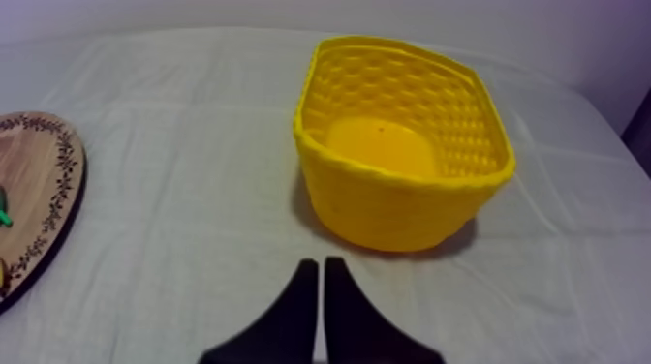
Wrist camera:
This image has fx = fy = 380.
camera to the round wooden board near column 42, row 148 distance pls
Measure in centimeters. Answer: It's about 32.4 cm away.
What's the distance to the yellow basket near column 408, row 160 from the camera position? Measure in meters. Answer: Close to 0.404 m.
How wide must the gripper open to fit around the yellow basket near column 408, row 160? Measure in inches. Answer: Best guess: 6.2 in.
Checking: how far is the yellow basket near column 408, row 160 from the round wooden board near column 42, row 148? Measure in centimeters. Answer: Roughly 41.3 cm.
